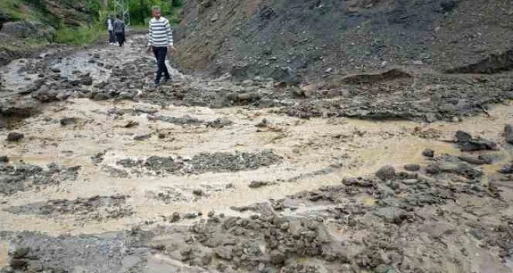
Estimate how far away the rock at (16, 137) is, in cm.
786.3
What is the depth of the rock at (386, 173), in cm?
634.0
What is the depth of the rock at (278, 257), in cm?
460.9
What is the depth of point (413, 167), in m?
6.53
